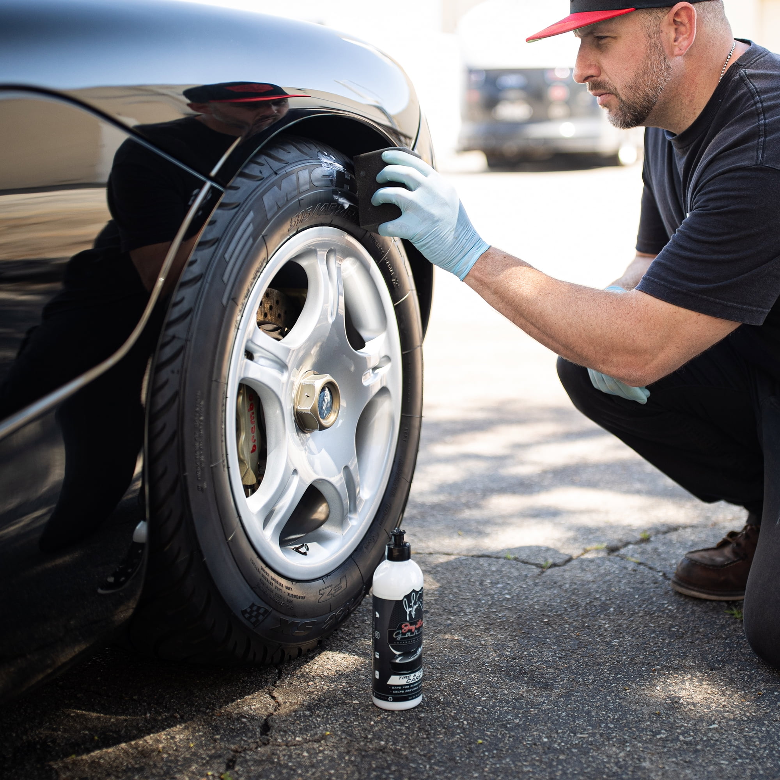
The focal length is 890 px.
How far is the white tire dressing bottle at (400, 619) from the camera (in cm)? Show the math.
Endpoints: (399, 528), (397, 710)
Real span: about 31.5 cm
Span in pixels = sqrt((399 - 397)^2 + (710 - 528)^2) = 182 px
Distance from the camera = focal length * real span / span in pixels = 890 * 31.5 / 182 = 154.0 cm
